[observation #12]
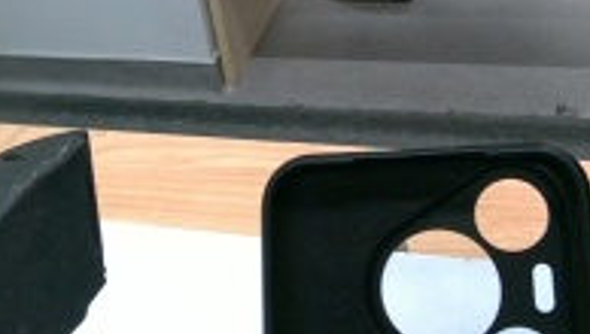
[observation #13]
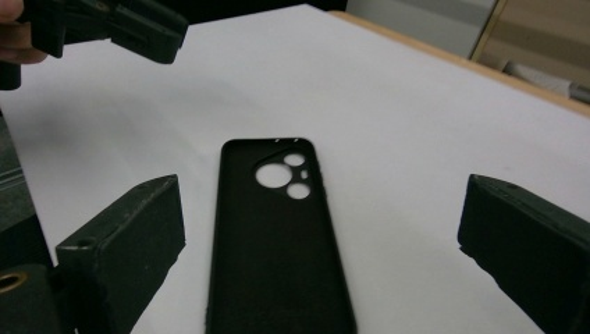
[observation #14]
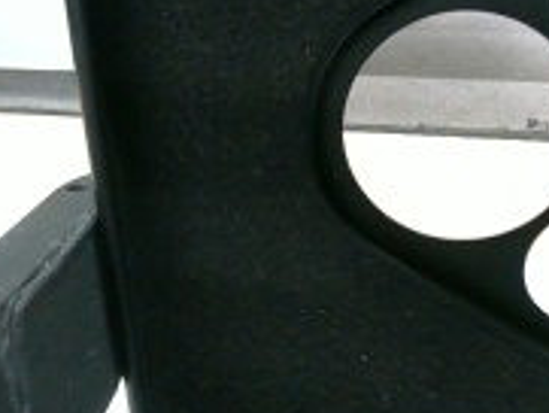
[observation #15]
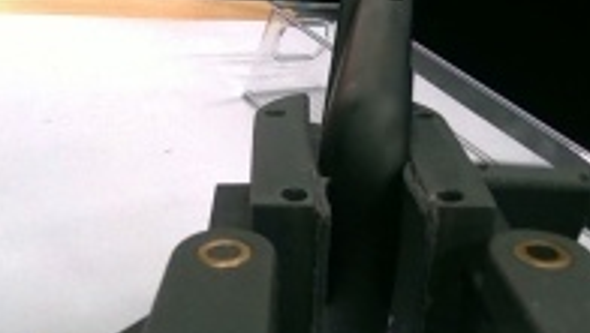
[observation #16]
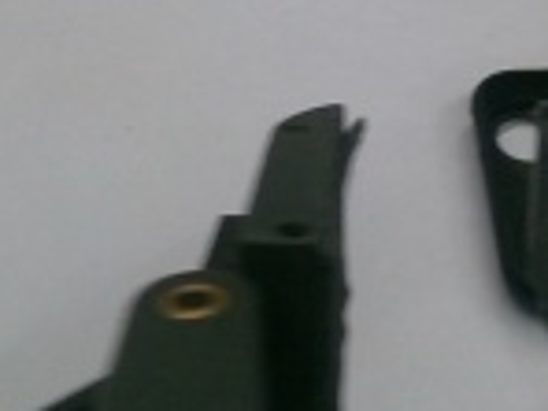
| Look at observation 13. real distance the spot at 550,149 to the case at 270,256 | 30 cm |
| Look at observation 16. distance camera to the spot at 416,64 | 25 cm |
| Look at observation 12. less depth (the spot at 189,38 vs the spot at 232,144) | the spot at 232,144 |
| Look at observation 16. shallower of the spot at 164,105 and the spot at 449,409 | the spot at 449,409 |
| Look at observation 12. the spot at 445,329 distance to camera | 27 cm |
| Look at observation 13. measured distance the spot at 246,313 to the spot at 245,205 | 8 cm |
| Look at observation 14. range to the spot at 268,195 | 7 cm |
